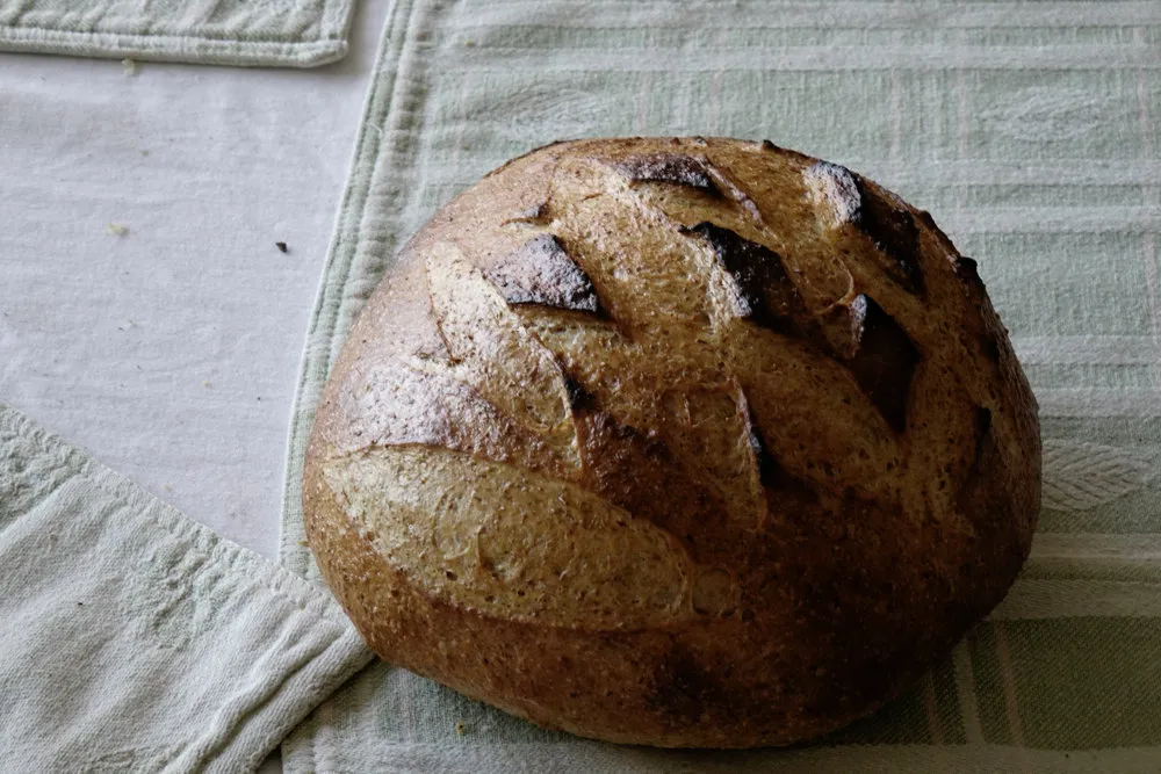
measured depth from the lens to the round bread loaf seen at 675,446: 61.6cm
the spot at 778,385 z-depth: 62.2cm
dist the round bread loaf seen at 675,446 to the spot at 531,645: 7.7cm
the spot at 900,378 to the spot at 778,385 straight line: 4.1cm
